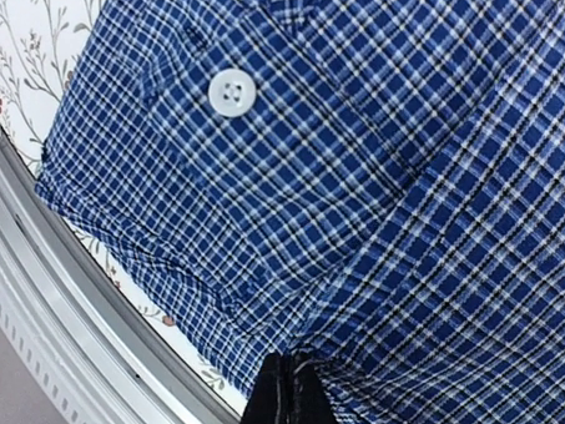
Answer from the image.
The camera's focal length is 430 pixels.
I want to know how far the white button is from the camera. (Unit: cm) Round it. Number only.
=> 11
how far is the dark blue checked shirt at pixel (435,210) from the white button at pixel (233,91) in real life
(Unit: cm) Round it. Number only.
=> 6
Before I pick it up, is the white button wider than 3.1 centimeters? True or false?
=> False.
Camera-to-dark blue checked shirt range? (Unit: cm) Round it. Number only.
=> 10
